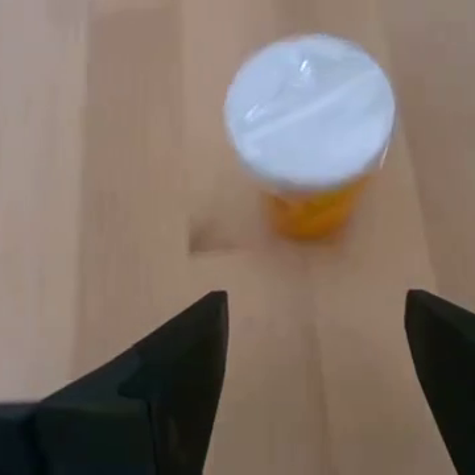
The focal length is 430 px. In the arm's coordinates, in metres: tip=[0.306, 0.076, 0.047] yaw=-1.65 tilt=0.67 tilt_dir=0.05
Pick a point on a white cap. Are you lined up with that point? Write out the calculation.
White cap: at (310, 96)
Where the gripper would land if lowered vertically: (316, 331)
Error right in the picture ≈ 0.000 m
Error up in the picture ≈ 0.053 m
Picture right, in the arm's axes = (cos(yaw), sin(yaw)) = (cos(-1.65), sin(-1.65)) = (-0.079, -0.997)
Picture up, in the arm's axes = (-sin(yaw), cos(yaw)) = (0.997, -0.079)
Move = error right × picture right + error up × picture up = 0.000 × (-0.079, -0.997) + 0.053 × (0.997, -0.079) = (0.053, -0.004) m
Goal = tip + move = (0.306, 0.076) + (0.053, -0.004) = (0.359, 0.072) m
Distance to move = √(0.053² + (-0.004)²) = 0.053 m
Lined up (within 0.02 m)? 0.053 ≥ 0.02, so no
